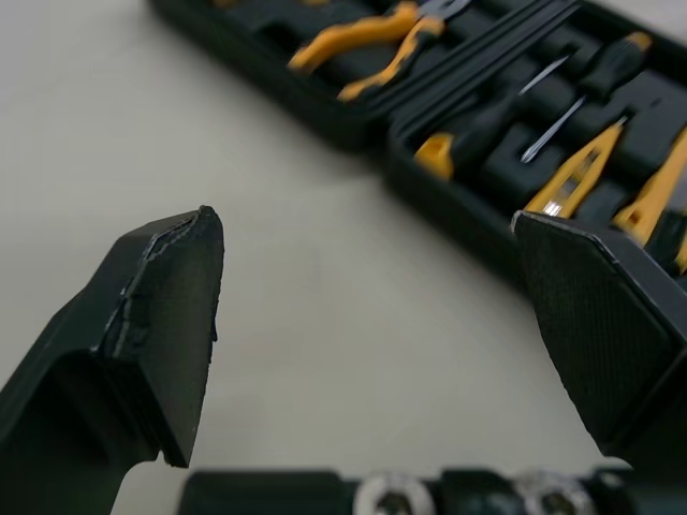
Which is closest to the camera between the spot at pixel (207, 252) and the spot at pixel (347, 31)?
The spot at pixel (207, 252)
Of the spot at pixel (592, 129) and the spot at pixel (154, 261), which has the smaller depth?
The spot at pixel (154, 261)
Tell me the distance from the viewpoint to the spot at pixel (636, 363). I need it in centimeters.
6.0 centimetres
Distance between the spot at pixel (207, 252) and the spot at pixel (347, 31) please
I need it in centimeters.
20.0 centimetres
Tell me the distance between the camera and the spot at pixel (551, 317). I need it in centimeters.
8.3 centimetres
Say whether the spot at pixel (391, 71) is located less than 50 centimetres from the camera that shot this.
Yes
